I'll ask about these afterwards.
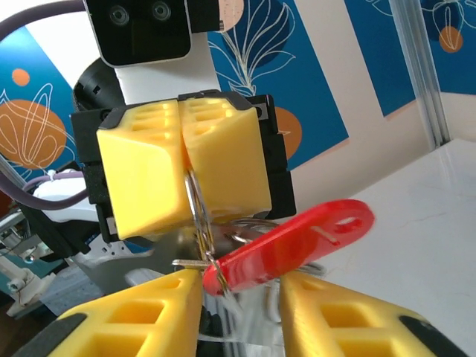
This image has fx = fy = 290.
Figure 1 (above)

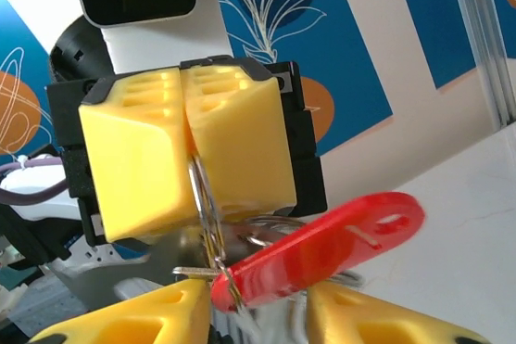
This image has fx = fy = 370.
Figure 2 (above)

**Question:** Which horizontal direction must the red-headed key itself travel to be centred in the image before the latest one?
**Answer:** left

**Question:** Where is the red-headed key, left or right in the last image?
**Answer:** right

